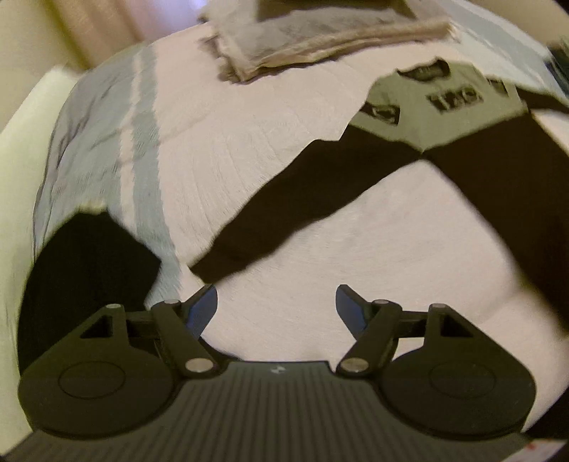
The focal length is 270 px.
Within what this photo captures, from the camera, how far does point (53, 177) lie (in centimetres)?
52.4

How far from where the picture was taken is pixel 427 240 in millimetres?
311

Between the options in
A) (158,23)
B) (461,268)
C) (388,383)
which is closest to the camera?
(388,383)

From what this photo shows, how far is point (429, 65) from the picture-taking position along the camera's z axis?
46.3cm

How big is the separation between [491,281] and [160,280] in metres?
0.46

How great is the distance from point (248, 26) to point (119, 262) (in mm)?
577

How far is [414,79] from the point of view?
1.490 feet

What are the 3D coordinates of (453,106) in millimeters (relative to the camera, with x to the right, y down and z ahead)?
(349, -257, 406)

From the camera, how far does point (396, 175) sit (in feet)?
1.20

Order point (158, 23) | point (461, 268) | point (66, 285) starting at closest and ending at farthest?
point (461, 268) < point (66, 285) < point (158, 23)

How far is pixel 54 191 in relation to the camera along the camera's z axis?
0.51 m

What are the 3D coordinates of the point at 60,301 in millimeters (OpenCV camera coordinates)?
(-402, 123, 356)

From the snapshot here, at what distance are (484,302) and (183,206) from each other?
1.523 feet

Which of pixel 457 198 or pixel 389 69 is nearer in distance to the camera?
pixel 457 198

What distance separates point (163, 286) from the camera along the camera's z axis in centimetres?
35.4

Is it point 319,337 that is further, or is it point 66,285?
point 66,285

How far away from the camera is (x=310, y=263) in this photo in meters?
0.33

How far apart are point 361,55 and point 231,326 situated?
0.66m

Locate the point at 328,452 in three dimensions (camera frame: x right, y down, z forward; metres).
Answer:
(0.009, 0.040, 0.036)

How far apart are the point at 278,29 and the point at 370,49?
0.831 feet

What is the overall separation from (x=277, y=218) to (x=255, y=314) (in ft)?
0.44

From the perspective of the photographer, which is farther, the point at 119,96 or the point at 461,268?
the point at 119,96

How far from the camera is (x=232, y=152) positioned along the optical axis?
0.45m
